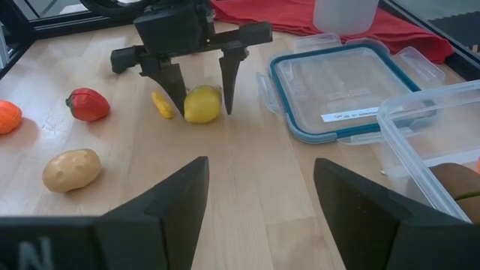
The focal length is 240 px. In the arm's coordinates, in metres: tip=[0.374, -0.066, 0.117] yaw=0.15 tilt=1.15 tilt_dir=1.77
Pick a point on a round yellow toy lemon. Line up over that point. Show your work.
Round yellow toy lemon: at (202, 104)
Where the gripper would land: (269, 264)
Gap right in the image ≈ -0.064 m
Gap up in the image ≈ 0.164 m
Image right, in the arm's axes = (cos(yaw), sin(yaw)) = (cos(0.15), sin(0.15)) = (0.989, 0.149)
Image up, in the arm's axes = (-sin(yaw), cos(yaw)) = (-0.149, 0.989)
Move = gap right × image right + gap up × image up = -0.064 × (0.989, 0.149) + 0.164 × (-0.149, 0.989) = (-0.088, 0.153) m
New position = tip + move = (0.374, -0.066) + (-0.088, 0.153) = (0.286, 0.087) m
Distance to move = √((-0.088)² + 0.153²) = 0.177 m
Lined up before moving (within 0.02 m)? 0.177 ≥ 0.02, so no
